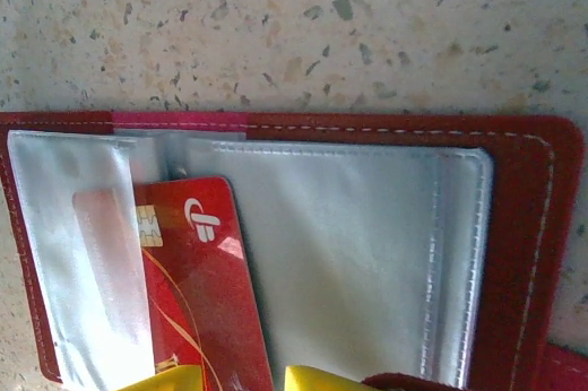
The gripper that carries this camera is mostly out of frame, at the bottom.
In the picture from the camera on the wrist, what's the up/down difference between the reddish credit card and the gripper's direction line in mm? up: 1
Estimate the distance from the camera to the reddish credit card. In mm, please. Just the number. 115
